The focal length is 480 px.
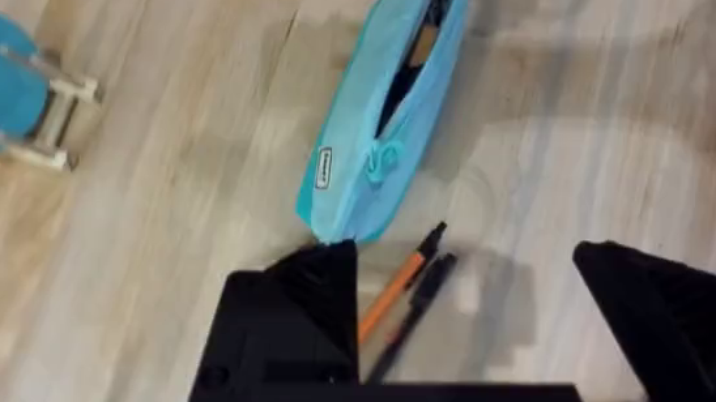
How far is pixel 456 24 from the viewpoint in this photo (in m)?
0.341

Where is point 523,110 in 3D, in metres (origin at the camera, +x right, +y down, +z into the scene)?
(0.145, -0.079, 0.420)

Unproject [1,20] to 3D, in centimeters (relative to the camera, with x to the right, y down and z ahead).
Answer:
(-27.4, -13.9, 37.2)

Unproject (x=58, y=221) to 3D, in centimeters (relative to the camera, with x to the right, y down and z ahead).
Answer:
(-26.2, 1.8, 41.7)

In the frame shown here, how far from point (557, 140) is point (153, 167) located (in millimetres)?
354

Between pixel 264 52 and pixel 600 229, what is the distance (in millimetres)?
332

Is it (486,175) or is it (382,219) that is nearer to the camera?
(382,219)

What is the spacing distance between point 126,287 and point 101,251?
3.9 centimetres

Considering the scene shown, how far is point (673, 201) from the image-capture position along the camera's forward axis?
40.2 centimetres

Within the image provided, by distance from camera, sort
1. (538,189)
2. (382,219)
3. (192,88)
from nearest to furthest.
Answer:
(382,219) → (538,189) → (192,88)

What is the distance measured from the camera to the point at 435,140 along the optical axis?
418 mm

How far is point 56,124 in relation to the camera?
1.396ft

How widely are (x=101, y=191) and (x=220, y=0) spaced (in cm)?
20.4

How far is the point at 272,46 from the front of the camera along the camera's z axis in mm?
438

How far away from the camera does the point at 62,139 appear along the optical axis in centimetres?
42.9

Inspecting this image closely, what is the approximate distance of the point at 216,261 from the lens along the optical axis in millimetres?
407

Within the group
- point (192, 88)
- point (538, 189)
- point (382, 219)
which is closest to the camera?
point (382, 219)

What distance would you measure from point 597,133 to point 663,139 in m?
0.056

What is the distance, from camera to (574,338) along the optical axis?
0.386 metres

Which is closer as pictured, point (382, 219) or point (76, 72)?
point (382, 219)

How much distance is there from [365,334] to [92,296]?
0.235 metres

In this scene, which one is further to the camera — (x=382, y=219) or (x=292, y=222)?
(x=292, y=222)

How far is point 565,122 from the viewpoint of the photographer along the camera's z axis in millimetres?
417
